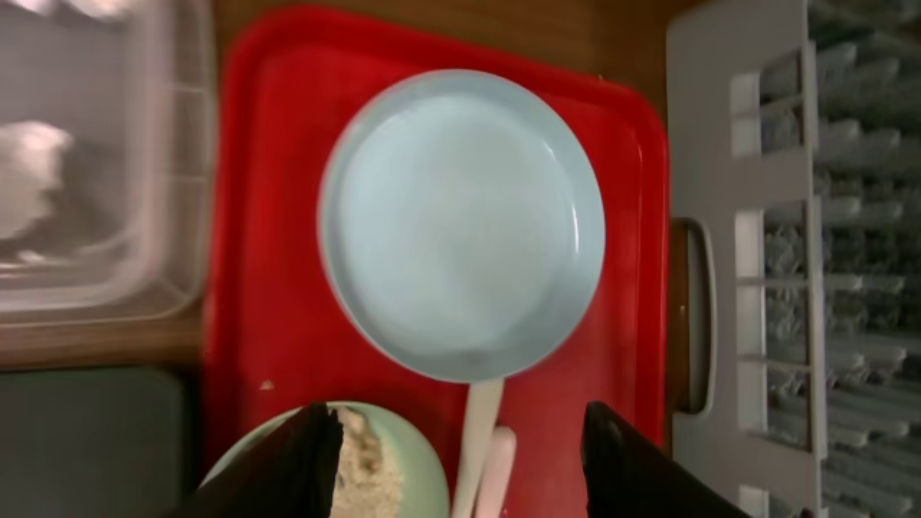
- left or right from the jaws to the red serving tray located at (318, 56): left
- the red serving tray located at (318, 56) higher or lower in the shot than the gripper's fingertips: higher
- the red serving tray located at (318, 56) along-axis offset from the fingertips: 217 mm
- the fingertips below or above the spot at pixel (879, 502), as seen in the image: above
